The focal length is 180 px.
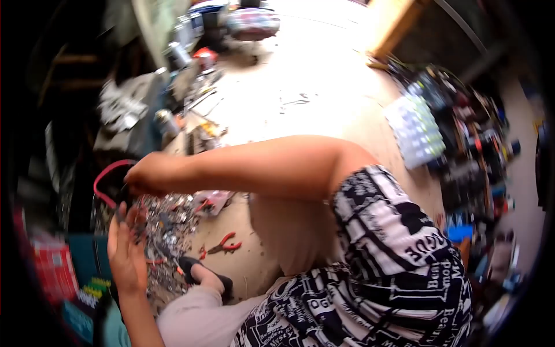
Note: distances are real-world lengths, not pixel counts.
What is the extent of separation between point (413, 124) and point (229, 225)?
1053mm

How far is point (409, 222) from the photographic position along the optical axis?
0.395ft

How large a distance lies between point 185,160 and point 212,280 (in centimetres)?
47.8

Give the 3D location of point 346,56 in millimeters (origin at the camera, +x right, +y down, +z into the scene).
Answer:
(496, -819, 1067)

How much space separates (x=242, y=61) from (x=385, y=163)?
1008 millimetres

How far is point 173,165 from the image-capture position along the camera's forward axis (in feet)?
0.646

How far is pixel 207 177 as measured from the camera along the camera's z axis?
0.670ft

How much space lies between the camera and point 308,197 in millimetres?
223

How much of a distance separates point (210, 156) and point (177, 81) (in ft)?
2.279

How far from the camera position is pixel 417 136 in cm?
74.5

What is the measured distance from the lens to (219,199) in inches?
22.22

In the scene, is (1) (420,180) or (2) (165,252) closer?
(2) (165,252)

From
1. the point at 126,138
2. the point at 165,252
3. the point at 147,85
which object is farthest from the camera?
the point at 165,252

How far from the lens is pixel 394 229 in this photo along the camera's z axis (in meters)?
0.124

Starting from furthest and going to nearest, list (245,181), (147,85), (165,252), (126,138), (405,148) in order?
(405,148) → (165,252) → (147,85) → (126,138) → (245,181)

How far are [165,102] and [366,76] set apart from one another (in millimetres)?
1243

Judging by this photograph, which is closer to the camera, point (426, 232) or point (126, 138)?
point (426, 232)

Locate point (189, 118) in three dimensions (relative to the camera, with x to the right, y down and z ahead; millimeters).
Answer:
(-415, -225, 728)

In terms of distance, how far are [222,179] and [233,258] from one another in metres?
0.552

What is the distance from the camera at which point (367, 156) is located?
0.729 ft

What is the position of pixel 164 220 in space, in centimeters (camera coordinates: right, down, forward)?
(-47.4, 22.2, 59.6)

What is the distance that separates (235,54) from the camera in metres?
0.880

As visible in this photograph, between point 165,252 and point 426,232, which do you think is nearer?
point 426,232
